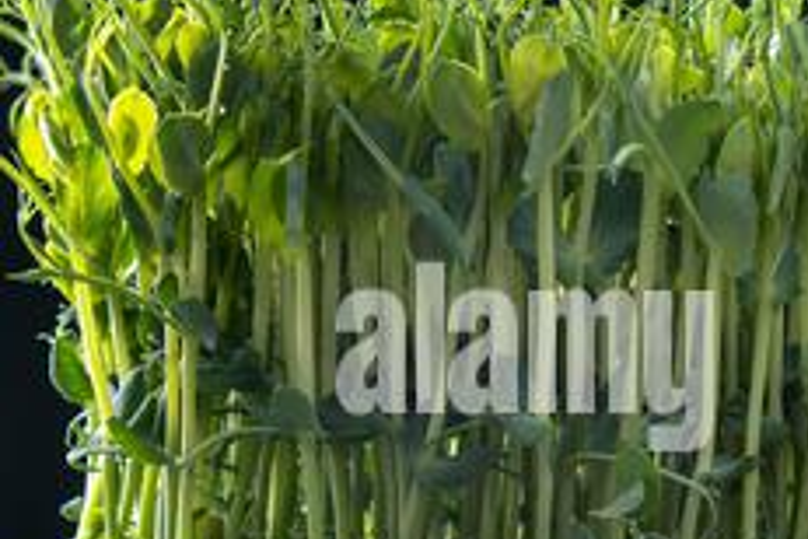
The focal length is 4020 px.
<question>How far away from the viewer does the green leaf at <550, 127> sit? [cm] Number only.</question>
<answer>64.4</answer>
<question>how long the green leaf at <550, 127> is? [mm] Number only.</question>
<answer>20</answer>
